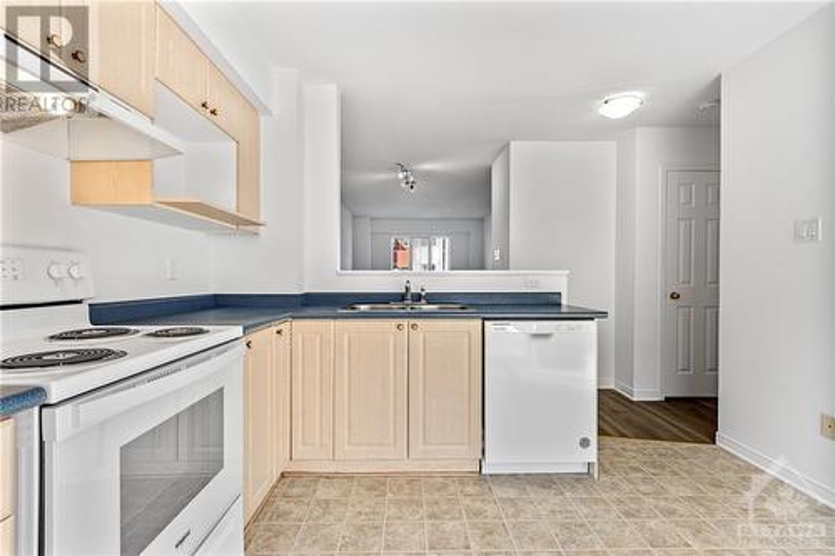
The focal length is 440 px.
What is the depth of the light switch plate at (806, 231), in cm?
218.9
